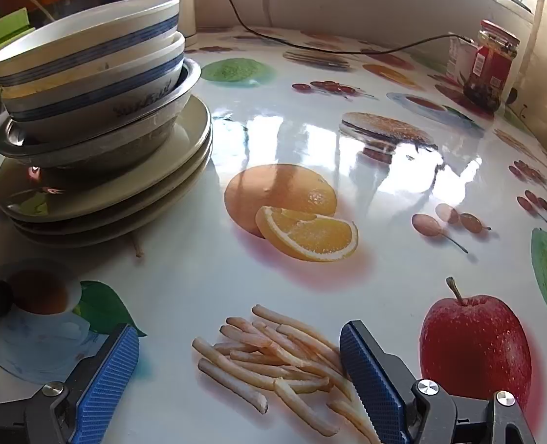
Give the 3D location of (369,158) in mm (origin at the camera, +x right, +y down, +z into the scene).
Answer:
(72, -48, 212)

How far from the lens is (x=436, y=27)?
1.513 ft

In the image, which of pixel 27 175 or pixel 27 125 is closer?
pixel 27 125

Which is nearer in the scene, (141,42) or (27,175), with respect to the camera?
(141,42)

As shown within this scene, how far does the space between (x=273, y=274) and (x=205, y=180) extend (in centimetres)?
7.8

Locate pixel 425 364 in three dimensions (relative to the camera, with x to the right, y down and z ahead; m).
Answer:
(0.071, 0.062, 0.113)

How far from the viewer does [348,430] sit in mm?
94

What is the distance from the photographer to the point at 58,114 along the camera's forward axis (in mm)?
102

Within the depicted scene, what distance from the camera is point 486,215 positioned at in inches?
7.29

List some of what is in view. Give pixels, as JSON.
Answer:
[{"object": "red-labelled jar", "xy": [489, 65]}]

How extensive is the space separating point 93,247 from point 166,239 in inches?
1.68

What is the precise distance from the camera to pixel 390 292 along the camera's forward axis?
0.138 m

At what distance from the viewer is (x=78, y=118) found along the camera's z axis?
0.108 metres

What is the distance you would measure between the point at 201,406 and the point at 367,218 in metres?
0.132

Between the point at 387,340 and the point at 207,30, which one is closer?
the point at 387,340

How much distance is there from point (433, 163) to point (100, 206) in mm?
236

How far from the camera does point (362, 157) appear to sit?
0.212 metres

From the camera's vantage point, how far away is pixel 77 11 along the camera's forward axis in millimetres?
407
